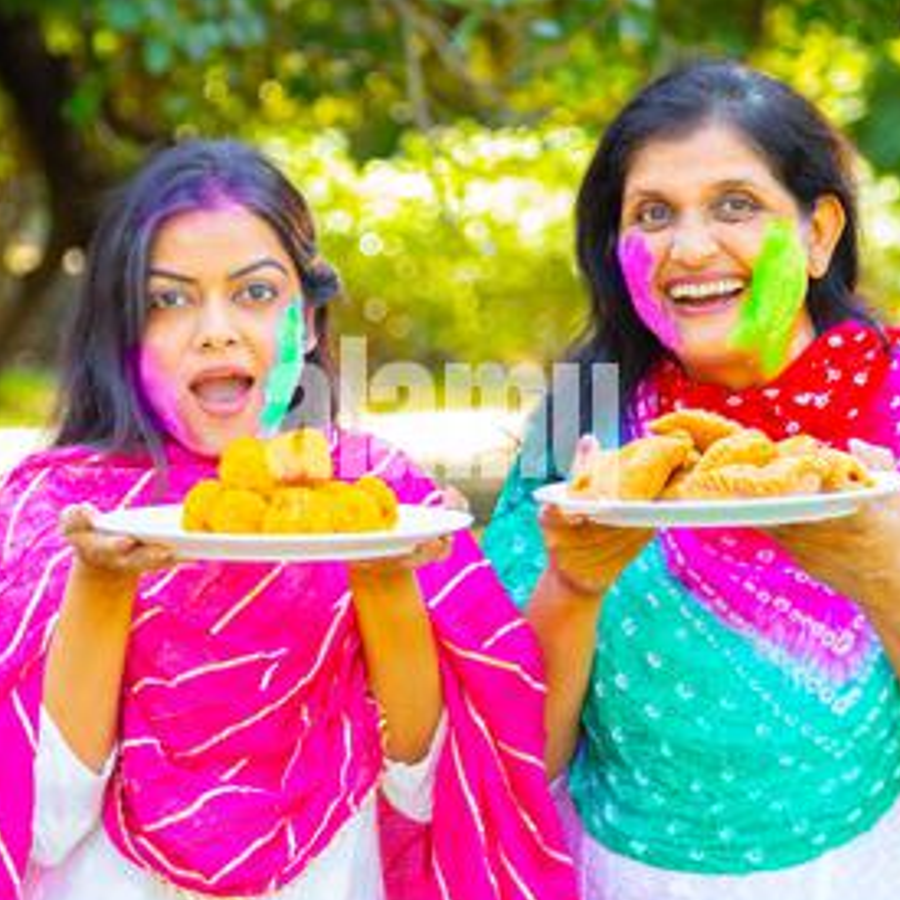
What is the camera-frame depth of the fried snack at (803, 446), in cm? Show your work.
Edges: (777, 450), (821, 442)
True size across the line of sight ≈ 4.7 cm
Size in pixels = √((821 - 777)² + (450 - 442)²) = 45 px
Focal length ≈ 2320 px
Distance = focal length × true size / size in pixels = 2320 × 4.7 / 45 = 242.3 cm
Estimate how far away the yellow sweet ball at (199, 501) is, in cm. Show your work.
Edges: (207, 478), (194, 531)
True size across the line of sight ≈ 5.7 cm
Size in pixels = √((207 - 194)² + (531 - 478)²) = 55 px
Distance = focal length × true size / size in pixels = 2320 × 5.7 / 55 = 240.4 cm
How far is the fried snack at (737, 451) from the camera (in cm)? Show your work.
Edges: (701, 455), (777, 452)
True size across the line of sight ≈ 8.1 cm
Size in pixels = √((777 - 701)² + (455 - 452)²) = 76 px
Distance = focal length × true size / size in pixels = 2320 × 8.1 / 76 = 247.3 cm
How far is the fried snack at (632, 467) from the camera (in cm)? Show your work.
Edges: (576, 462), (694, 462)
True size across the line of sight ≈ 12.5 cm
Size in pixels = 694 - 576 = 118 px
Distance = focal length × true size / size in pixels = 2320 × 12.5 / 118 = 245.8 cm
